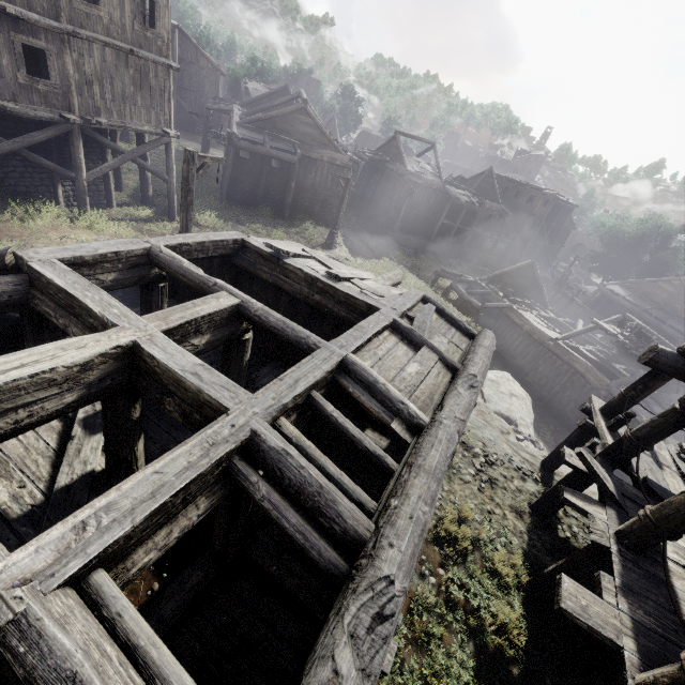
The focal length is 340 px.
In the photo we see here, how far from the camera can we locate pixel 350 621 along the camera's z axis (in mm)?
2822

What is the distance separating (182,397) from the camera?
14.5ft

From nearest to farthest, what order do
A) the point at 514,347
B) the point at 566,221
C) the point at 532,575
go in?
1. the point at 532,575
2. the point at 514,347
3. the point at 566,221

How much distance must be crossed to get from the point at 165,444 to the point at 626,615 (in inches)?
312

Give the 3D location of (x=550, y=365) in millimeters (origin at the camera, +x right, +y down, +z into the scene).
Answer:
(14208, 1571, 23375)

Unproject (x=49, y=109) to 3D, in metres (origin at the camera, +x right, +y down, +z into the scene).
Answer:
(-11.14, -8.86, 13.04)

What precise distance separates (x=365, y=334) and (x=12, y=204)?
15.7 metres

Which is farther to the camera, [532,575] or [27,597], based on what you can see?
[532,575]

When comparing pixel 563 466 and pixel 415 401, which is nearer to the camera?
pixel 415 401

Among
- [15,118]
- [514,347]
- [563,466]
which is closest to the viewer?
[563,466]

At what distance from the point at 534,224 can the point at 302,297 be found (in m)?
46.4

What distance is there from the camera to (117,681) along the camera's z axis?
217 cm

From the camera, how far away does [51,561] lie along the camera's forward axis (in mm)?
2420

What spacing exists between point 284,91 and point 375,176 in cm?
1269

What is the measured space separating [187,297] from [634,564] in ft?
39.4

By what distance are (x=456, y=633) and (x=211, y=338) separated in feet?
22.4

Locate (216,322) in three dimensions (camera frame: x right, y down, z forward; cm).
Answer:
(-216, -34, 589)

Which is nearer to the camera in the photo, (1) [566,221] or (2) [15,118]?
(2) [15,118]

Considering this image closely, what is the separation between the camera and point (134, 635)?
2.46 m

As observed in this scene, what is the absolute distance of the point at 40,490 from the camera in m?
5.52

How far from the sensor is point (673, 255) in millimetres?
42750

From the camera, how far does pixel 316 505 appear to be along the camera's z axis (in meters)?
3.71

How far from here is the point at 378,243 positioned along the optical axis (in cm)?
3603
